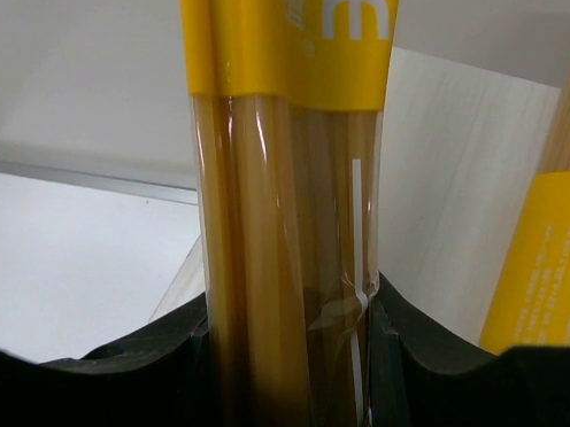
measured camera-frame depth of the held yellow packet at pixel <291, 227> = 8.2 cm
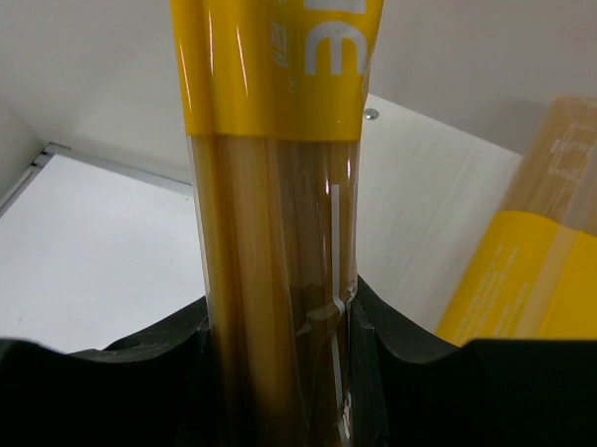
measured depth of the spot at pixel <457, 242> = 24.6 cm
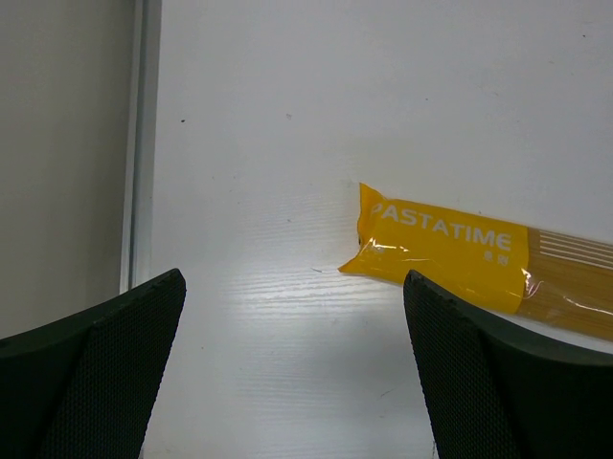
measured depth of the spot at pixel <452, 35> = 39.8 cm
